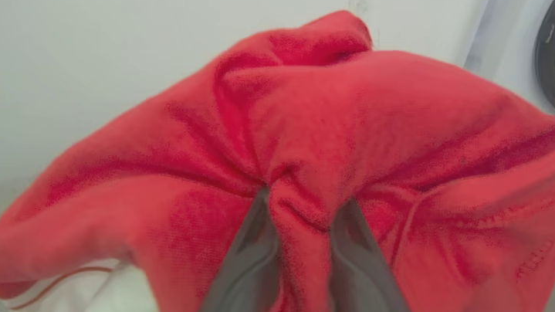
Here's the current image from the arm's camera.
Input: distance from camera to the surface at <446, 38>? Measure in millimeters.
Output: 949
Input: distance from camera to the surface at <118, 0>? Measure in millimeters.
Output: 467
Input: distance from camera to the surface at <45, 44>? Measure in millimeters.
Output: 443
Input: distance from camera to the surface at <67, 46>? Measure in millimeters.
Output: 457
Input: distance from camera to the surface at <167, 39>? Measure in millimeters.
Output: 521
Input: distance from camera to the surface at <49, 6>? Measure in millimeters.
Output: 430
